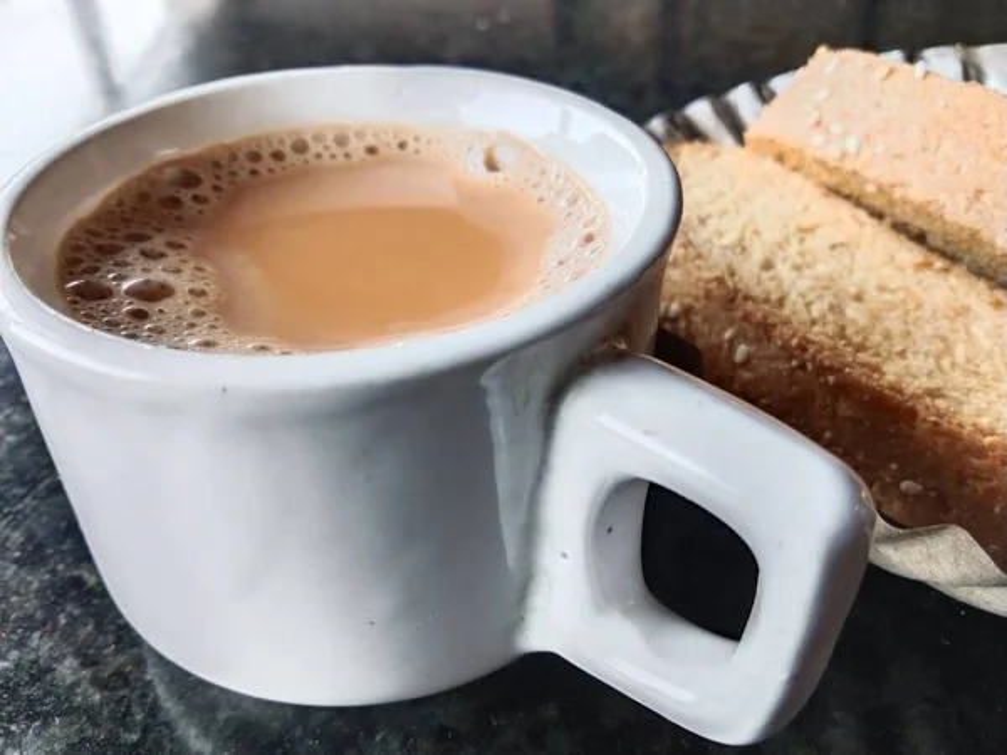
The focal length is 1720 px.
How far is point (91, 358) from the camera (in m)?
0.172
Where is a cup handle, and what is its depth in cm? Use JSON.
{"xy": [730, 487], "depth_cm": 16.7}
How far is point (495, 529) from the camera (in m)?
0.185
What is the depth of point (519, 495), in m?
0.183
